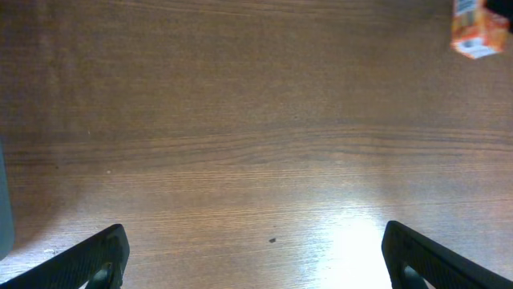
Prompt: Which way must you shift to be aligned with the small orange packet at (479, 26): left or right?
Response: right

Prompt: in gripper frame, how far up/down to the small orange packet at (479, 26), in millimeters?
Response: up by 65 mm

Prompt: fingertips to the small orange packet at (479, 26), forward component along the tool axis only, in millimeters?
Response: 213 mm

